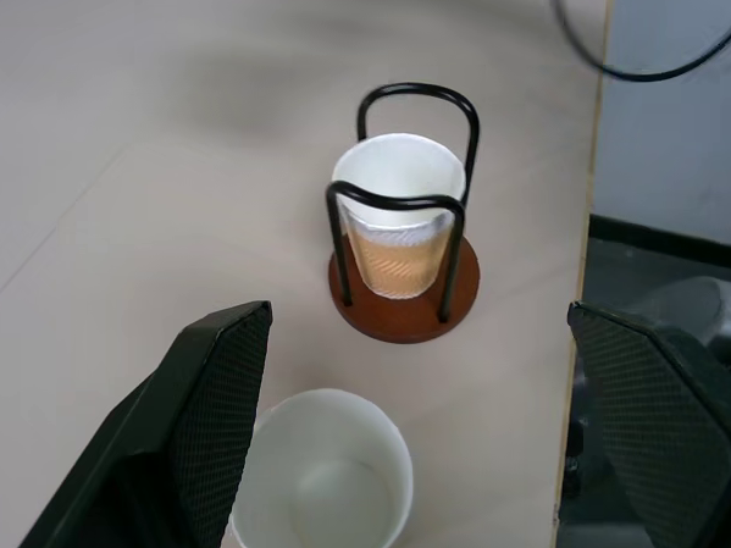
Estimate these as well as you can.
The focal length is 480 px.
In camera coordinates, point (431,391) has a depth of 29.5 cm.
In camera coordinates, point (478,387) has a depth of 29.4 cm.
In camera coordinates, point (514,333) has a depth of 31.1 cm.
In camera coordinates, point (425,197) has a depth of 21.4 cm.
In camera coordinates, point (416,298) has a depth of 31.9 cm.
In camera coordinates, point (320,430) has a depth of 23.0 cm.
